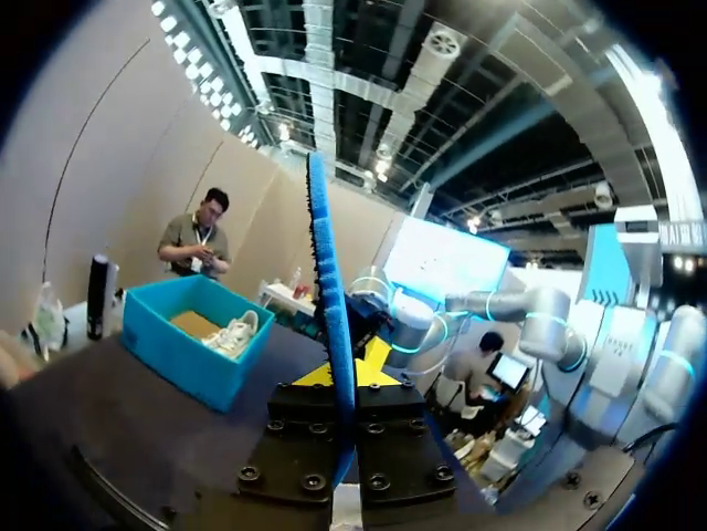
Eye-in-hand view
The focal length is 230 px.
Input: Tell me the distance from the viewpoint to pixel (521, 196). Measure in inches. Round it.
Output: 190 in
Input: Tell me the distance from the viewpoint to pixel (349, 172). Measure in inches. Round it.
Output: 273 in
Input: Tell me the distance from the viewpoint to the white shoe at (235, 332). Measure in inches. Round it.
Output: 21 in
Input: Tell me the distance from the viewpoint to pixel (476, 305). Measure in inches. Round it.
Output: 24 in
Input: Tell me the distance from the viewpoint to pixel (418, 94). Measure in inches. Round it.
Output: 127 in
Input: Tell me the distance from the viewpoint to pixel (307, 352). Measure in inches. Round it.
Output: 35 in
